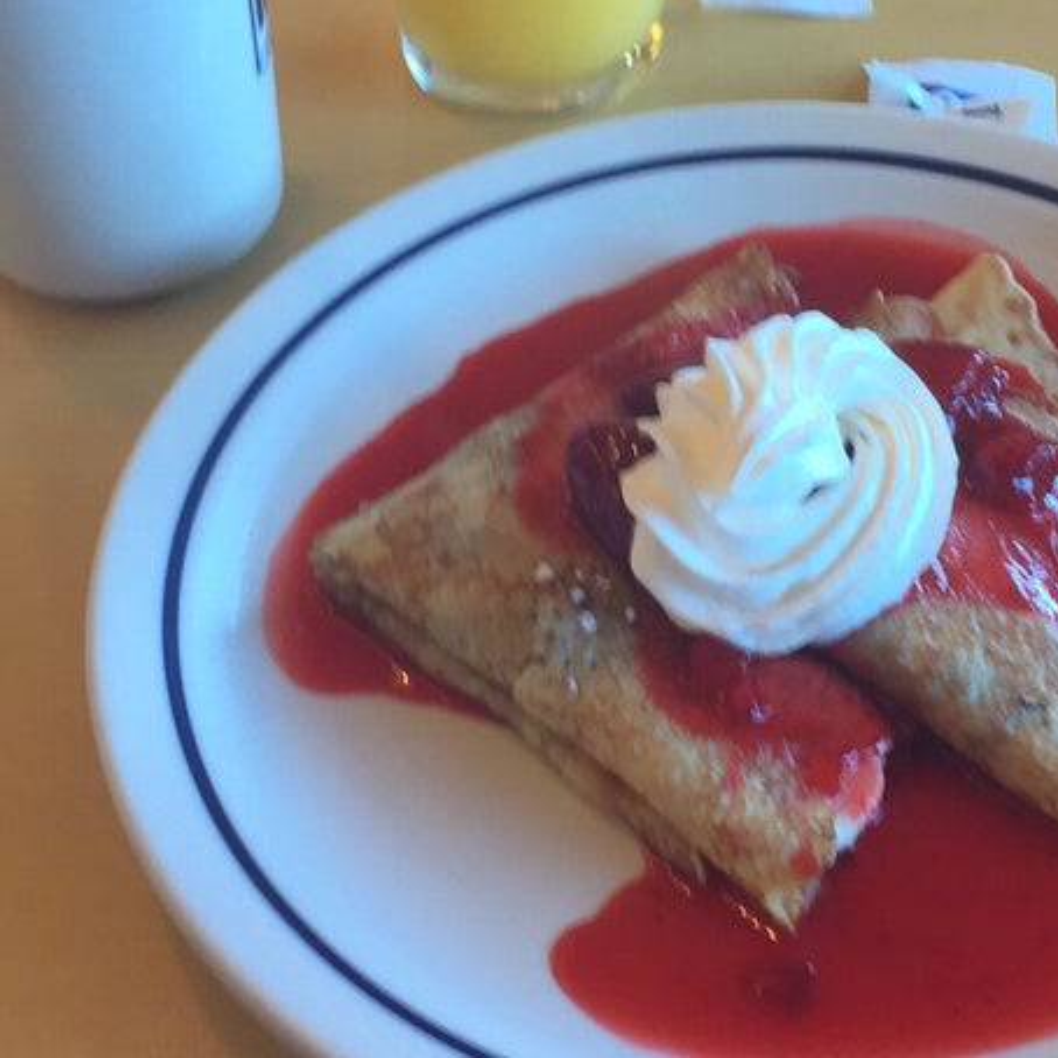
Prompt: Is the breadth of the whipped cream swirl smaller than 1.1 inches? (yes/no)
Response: No.

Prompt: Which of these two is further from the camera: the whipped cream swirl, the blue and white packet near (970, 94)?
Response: blue and white packet

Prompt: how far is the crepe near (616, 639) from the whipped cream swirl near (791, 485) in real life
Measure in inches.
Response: 1.9

